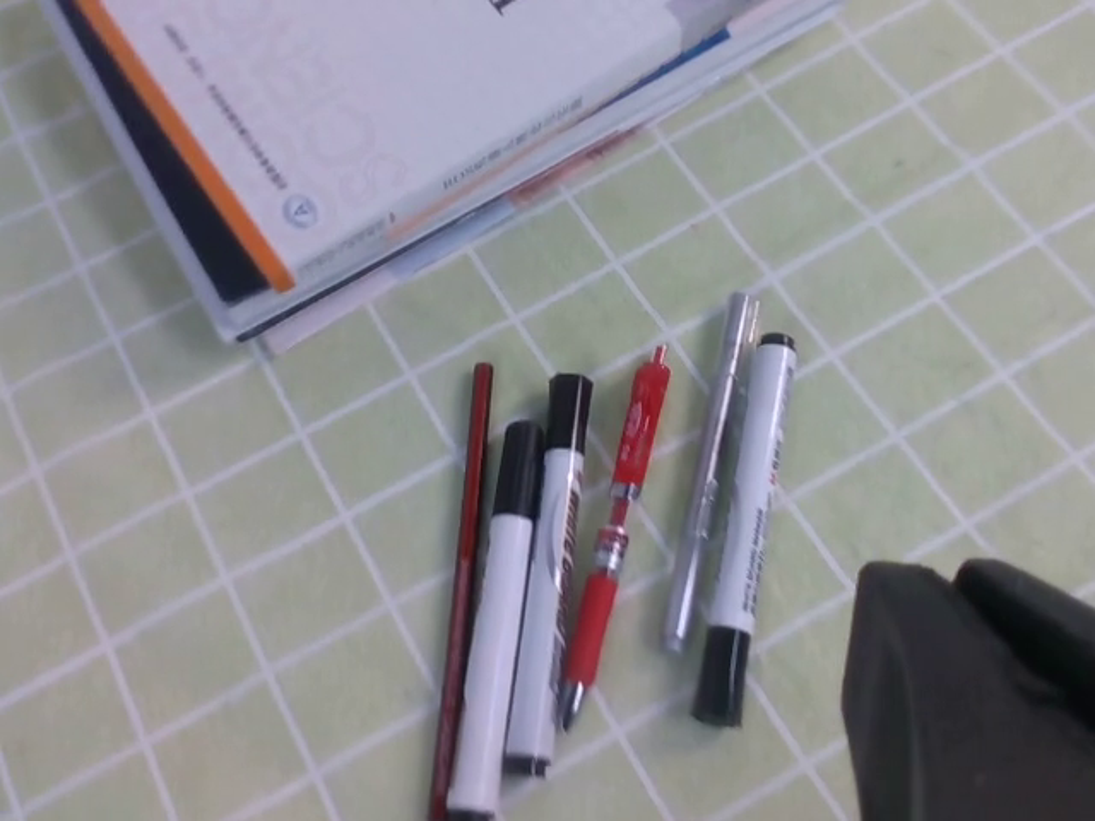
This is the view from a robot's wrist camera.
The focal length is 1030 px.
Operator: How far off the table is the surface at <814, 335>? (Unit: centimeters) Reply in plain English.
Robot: Relative to the table, the height of the surface at <814, 335> is 0.0 centimetres.
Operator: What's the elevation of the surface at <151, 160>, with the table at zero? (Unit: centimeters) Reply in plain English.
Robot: Measured up from the table, the surface at <151, 160> is at 4.0 centimetres.
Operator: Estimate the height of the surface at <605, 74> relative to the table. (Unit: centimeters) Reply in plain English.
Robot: Measured up from the table, the surface at <605, 74> is at 5.6 centimetres.
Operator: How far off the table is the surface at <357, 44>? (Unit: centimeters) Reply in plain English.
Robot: The surface at <357, 44> is 6.1 centimetres above the table.
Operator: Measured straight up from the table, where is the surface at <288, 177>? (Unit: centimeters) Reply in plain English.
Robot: Relative to the table, the height of the surface at <288, 177> is 6.0 centimetres.
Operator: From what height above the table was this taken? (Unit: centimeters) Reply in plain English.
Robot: The lens's height over the table is 36.5 centimetres.
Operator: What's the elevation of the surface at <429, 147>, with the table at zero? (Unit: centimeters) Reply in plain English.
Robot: Relative to the table, the height of the surface at <429, 147> is 5.9 centimetres.
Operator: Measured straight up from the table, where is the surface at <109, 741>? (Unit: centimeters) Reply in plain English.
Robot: The surface at <109, 741> is 0.0 centimetres above the table.
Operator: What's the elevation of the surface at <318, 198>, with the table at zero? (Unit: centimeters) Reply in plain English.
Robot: The surface at <318, 198> is 5.9 centimetres above the table.
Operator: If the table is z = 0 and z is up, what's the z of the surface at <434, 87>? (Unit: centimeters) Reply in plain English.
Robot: Relative to the table, the height of the surface at <434, 87> is 6.0 centimetres.
